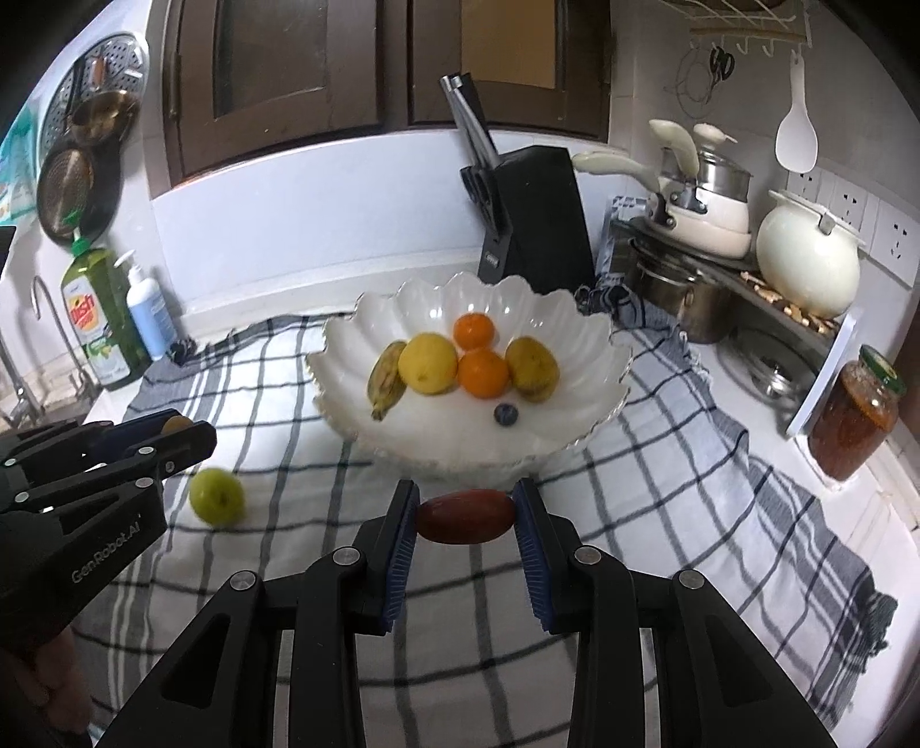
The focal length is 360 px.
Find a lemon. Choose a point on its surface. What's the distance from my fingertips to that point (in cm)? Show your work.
Where the fingertips would meet: at (468, 493), depth ≈ 12.9 cm
Lemon: at (429, 364), depth ≈ 31.0 cm
Forward = object depth − fingertip depth = 31.0 − 12.9 = 18.1 cm
Right of the fingertips ≈ -3.3 cm
Down from the fingertips ≈ -6.4 cm
Total distance = √(forward² + right² + down²) = √(18.1² + (-3.3)² + (-6.4)²) = 19.5 cm
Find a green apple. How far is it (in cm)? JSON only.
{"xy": [217, 496], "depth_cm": 21.1}
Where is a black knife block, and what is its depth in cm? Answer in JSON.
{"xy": [535, 216], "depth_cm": 39.3}
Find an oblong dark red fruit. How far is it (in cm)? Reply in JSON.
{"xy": [466, 516], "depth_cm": 10.9}
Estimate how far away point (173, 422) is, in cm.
13.5
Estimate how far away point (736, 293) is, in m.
0.386
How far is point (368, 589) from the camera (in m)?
0.066
